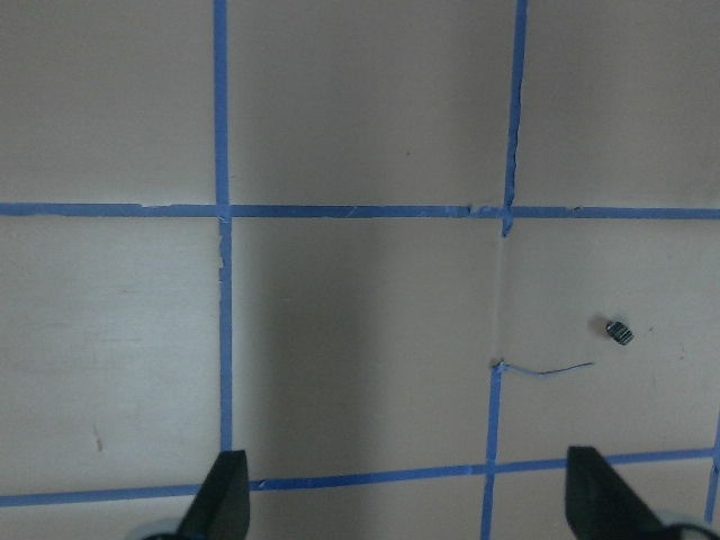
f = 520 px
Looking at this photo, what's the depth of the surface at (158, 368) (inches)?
17.1 inches
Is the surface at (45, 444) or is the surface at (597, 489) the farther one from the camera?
the surface at (45, 444)
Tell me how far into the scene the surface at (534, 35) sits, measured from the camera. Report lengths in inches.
17.3 inches
